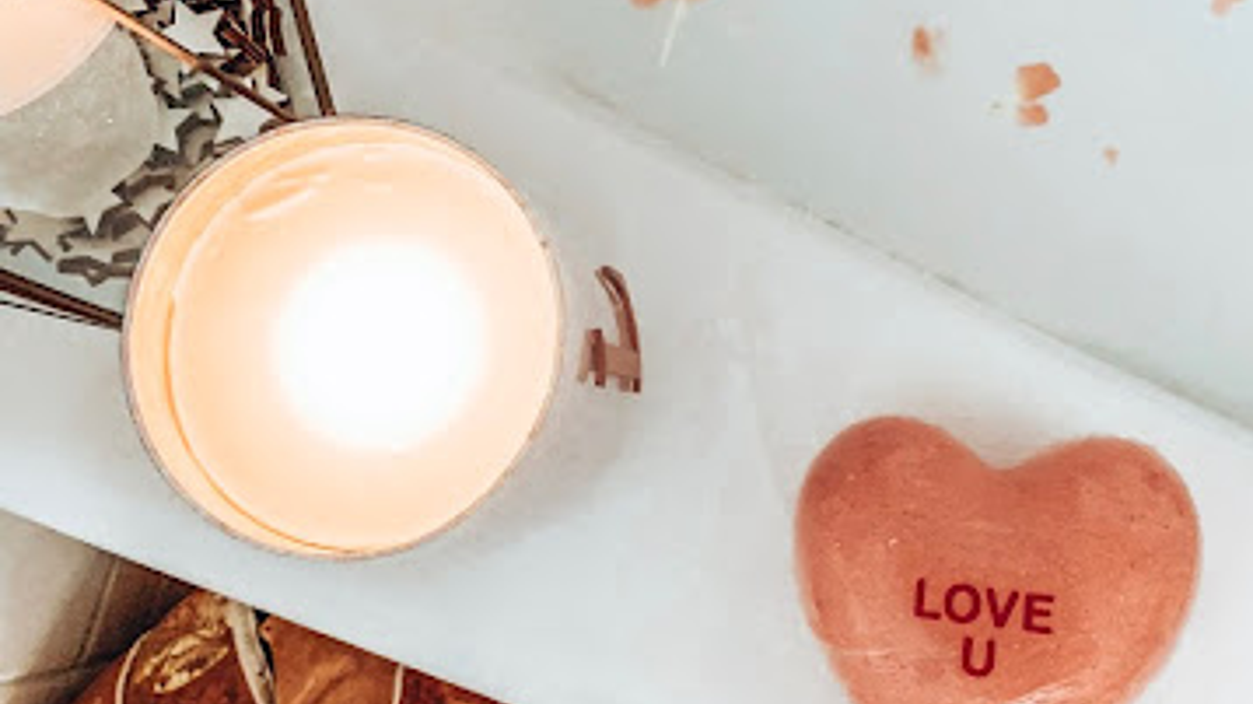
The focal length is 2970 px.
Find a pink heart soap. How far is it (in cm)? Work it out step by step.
Position in the image: (992, 600)
Endpoints: (799, 579), (1181, 618)
Size in pixels = sqrt((1181 - 799)**2 + (618 - 579)**2) = 384 px
True size ~ 7.5 cm
Distance = focal length * true size / size in pixels = 2970 * 7.5 / 384 = 58.0 cm
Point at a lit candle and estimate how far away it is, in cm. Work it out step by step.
Position in the image: (344, 337)
Endpoints: (183, 492), (502, 180)
Size in pixels = sqrt((502 - 183)**2 + (492 - 180)**2) = 446 px
True size ~ 8.7 cm
Distance = focal length * true size / size in pixels = 2970 * 8.7 / 446 = 57.9 cm
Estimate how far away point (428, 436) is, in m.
0.590
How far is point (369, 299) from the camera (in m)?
0.590
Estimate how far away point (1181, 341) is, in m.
0.763
